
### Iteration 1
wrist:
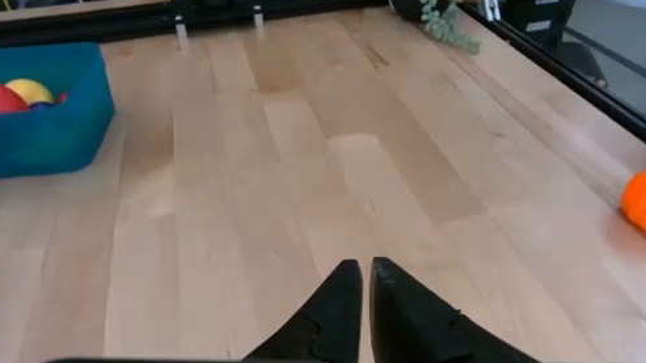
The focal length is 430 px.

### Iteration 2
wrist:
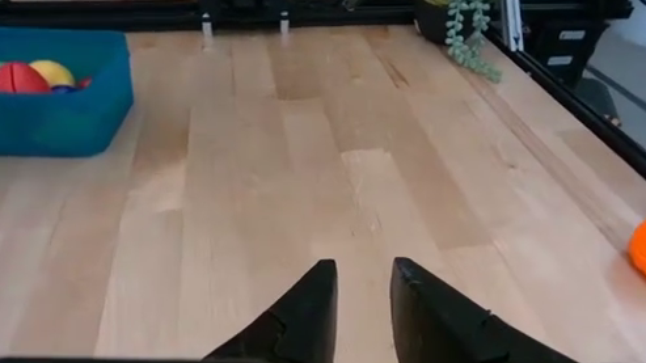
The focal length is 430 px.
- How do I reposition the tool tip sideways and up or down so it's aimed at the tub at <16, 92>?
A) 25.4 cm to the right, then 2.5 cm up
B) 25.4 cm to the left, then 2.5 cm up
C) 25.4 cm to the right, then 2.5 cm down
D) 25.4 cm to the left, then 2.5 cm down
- B)

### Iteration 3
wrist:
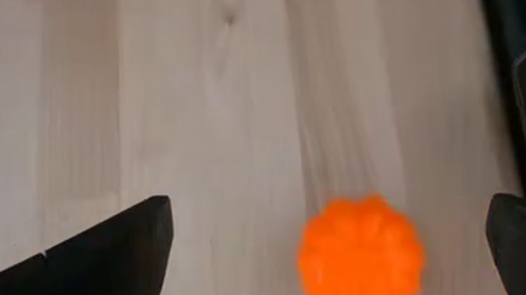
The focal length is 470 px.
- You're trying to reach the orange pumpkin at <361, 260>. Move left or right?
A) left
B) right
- B)

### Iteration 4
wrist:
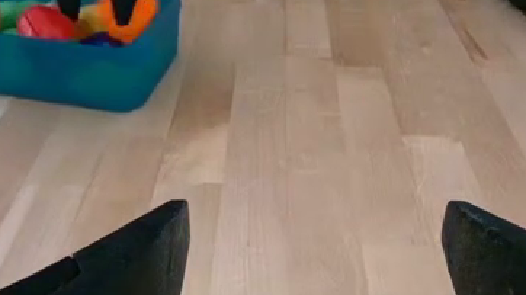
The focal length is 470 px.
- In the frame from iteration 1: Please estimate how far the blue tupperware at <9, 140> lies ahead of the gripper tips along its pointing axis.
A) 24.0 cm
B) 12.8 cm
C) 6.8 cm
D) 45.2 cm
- A)
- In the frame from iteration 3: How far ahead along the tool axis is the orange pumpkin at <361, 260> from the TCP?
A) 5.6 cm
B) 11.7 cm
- A)
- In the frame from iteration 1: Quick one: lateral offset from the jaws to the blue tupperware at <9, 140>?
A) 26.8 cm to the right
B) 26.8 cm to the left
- B)
